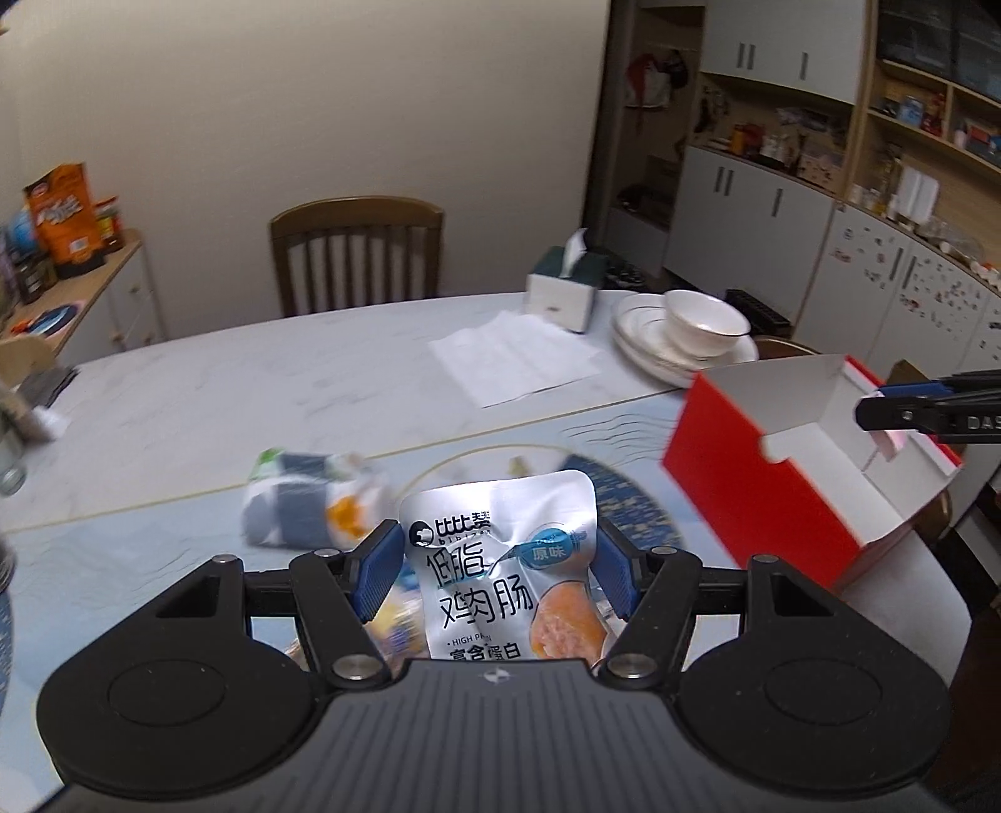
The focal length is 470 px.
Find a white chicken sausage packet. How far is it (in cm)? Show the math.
Location: (498, 554)
Opposite edges: (420, 586), (588, 566)
Span in pixels = √((588 − 420)² + (586 − 566)²) = 169 px
Actual span ≈ 5.3 cm
Depth = focal length × actual span / span in pixels = 470 × 5.3 / 169 = 14.7 cm
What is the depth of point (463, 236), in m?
1.284
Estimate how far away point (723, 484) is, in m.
0.353
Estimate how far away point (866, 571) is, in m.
0.319
